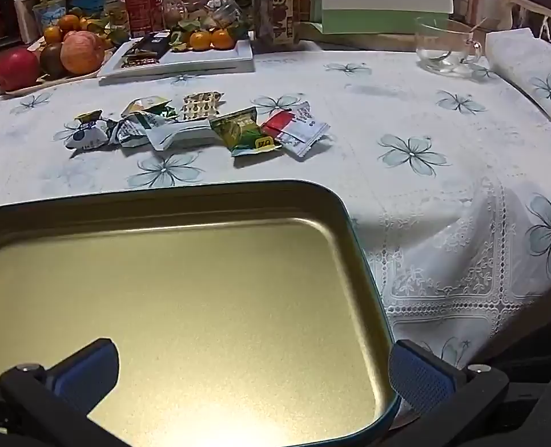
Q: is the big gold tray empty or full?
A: it's empty
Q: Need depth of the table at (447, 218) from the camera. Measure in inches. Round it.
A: 14
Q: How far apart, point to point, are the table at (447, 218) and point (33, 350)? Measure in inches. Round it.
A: 13
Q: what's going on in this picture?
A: a robot gripper is over an empty gold tray on a table with a flowery white cloth, with small wrapped packets and fruit further back.
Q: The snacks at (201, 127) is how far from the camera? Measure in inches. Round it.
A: 17
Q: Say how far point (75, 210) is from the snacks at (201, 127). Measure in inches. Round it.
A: 7
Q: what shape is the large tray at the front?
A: it looks like a rectangle with rounded corners.
